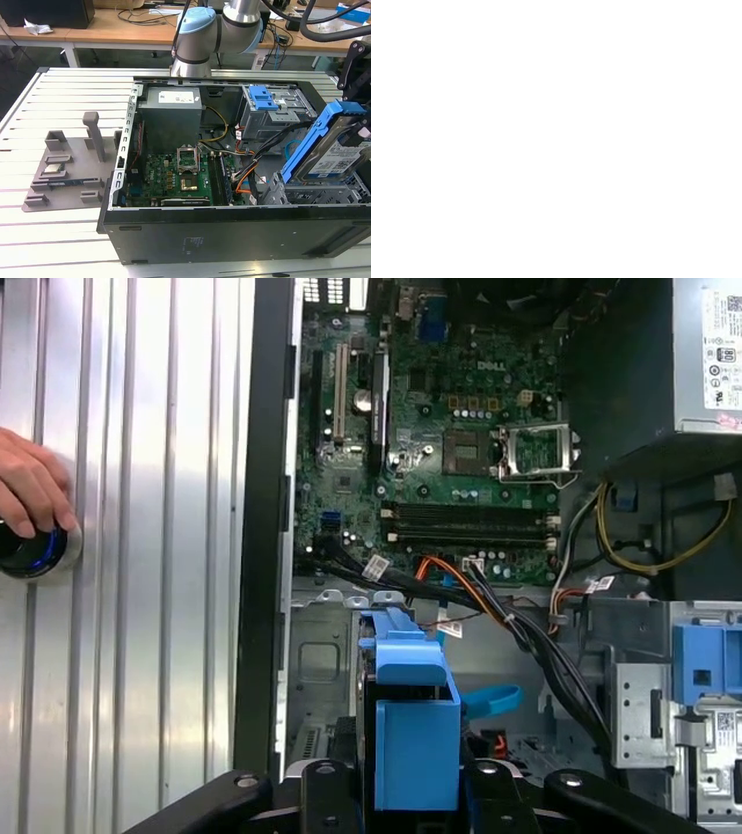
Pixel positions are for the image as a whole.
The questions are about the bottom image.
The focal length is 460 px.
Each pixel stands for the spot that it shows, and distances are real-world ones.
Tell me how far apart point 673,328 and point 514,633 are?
0.229 meters

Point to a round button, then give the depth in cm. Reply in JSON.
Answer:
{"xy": [29, 554], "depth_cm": 37.2}

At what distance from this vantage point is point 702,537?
371 mm

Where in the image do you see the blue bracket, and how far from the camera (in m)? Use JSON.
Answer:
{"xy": [411, 735], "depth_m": 0.110}

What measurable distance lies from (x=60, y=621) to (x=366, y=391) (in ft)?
1.130

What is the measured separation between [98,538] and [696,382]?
1.576 feet

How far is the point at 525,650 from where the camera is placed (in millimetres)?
360

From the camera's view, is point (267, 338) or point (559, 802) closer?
point (559, 802)

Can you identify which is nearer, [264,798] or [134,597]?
[264,798]

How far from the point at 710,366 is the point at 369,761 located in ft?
1.065

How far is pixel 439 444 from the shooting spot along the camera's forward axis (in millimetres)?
419

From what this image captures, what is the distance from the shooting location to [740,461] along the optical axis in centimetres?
33.1

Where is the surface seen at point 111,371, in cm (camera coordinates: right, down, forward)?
(-24.2, -17.9, 42.7)

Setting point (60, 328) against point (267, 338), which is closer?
point (267, 338)

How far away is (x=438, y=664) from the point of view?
4.44 inches

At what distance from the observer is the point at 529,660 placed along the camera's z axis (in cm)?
43.0

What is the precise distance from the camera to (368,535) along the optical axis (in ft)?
1.344

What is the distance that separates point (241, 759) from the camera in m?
0.242

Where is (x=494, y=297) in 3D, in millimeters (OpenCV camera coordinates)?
(96, -200, 346)
